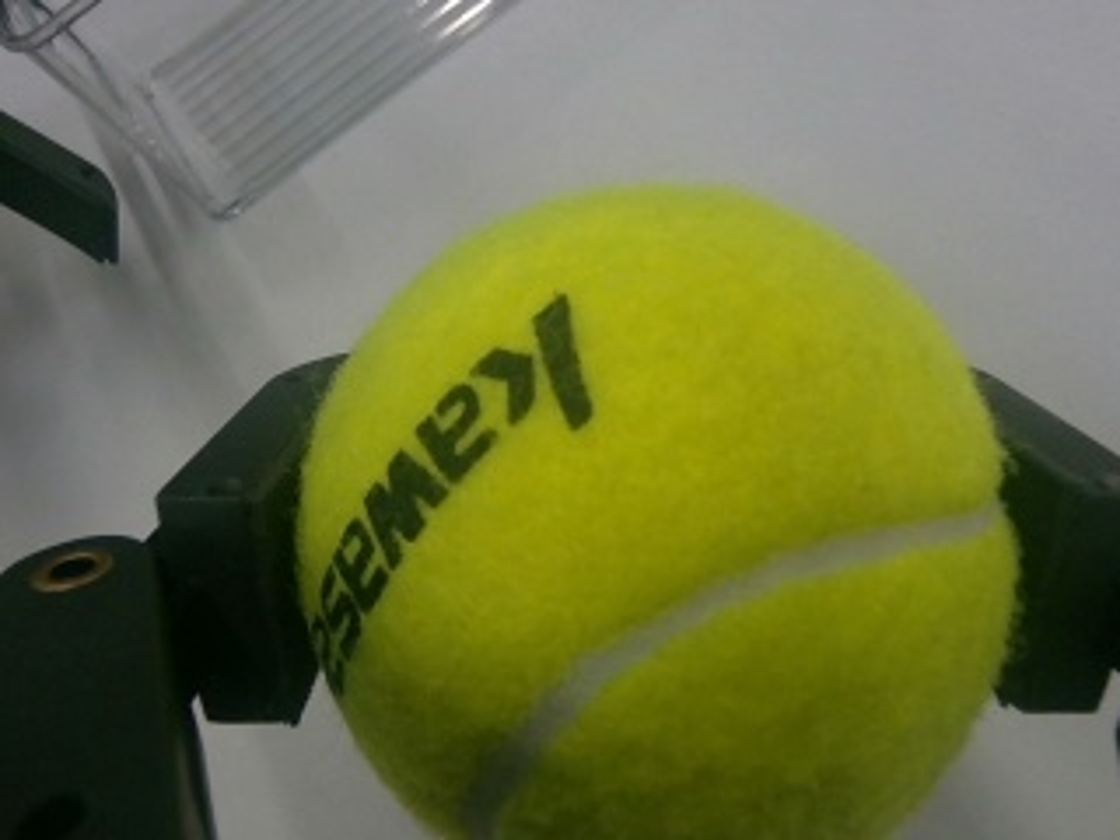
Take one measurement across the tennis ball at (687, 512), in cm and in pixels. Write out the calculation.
True size ≈ 6.2 cm
Edges: (299, 512), (1002, 512)
Size in pixels = 1002 - 299 = 703 px
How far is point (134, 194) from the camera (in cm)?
27.1
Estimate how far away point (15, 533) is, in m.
0.224
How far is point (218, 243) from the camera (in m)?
0.248
